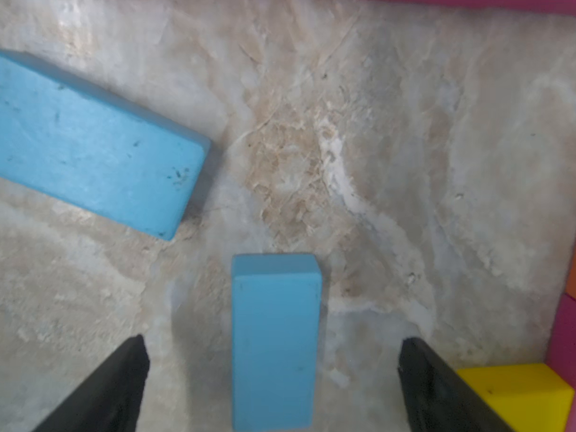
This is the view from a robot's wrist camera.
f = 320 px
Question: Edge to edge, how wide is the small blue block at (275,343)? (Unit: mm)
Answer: 29 mm

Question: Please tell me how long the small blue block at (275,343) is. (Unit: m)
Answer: 0.061 m

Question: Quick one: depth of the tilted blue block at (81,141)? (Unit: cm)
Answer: 8.3 cm

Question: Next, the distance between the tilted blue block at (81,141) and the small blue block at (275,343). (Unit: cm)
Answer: 8.2 cm

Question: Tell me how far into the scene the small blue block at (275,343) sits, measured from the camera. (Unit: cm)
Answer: 10.6 cm

